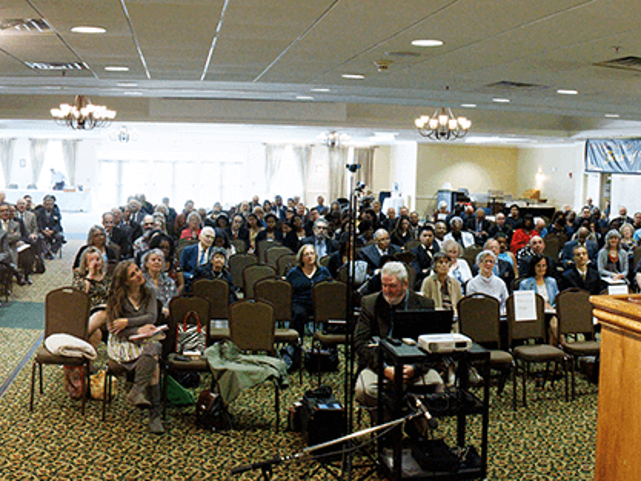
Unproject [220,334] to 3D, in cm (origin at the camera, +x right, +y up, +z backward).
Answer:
(-79, -74, -749)

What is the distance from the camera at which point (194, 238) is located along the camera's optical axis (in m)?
12.5

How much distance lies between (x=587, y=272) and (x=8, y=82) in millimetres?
6312

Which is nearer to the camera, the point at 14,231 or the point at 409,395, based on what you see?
the point at 409,395

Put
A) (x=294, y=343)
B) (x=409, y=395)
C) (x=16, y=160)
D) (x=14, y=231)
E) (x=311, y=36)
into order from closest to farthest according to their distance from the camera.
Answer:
(x=409, y=395), (x=311, y=36), (x=294, y=343), (x=14, y=231), (x=16, y=160)

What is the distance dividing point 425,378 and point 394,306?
60cm

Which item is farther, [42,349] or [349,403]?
[42,349]

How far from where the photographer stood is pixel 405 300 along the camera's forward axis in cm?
661

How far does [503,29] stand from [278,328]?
11.3ft

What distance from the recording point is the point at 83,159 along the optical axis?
30978 mm

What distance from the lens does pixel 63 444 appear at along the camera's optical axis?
19.2 ft

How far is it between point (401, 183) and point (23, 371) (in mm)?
23918

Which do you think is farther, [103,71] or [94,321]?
[103,71]

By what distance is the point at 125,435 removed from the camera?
20.1ft

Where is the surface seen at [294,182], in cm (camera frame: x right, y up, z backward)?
(-95, 205, -3363)

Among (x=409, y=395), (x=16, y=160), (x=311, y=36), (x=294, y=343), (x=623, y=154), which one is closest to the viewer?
(x=409, y=395)

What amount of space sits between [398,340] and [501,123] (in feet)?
46.2

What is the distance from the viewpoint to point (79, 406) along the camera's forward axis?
676cm

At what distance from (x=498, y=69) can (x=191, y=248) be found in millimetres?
4046

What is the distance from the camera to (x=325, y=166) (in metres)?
33.5

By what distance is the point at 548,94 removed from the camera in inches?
427

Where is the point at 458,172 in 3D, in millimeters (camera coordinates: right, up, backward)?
(4157, 2070, -30016)

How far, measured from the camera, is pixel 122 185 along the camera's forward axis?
32549 mm
